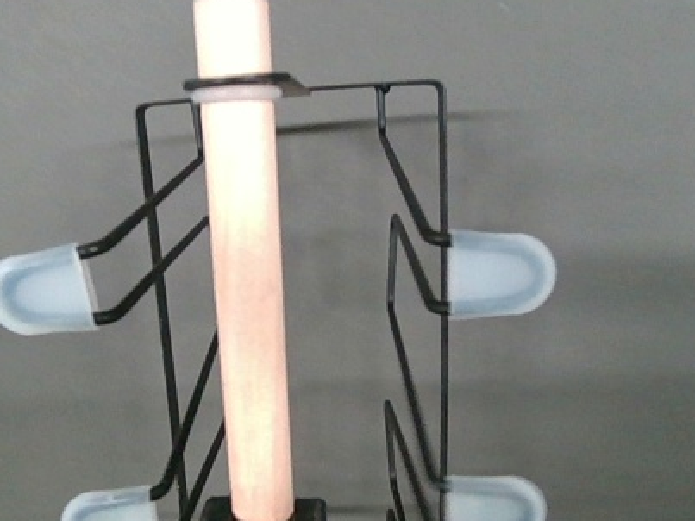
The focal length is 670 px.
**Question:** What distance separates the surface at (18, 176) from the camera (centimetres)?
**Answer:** 37.2 centimetres

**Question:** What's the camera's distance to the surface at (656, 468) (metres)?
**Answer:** 0.405 metres

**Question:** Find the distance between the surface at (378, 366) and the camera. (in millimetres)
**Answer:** 394 millimetres

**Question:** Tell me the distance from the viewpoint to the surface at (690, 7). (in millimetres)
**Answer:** 348 millimetres

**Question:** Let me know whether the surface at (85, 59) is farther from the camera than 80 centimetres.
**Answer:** no

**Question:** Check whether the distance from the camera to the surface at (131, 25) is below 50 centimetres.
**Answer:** yes

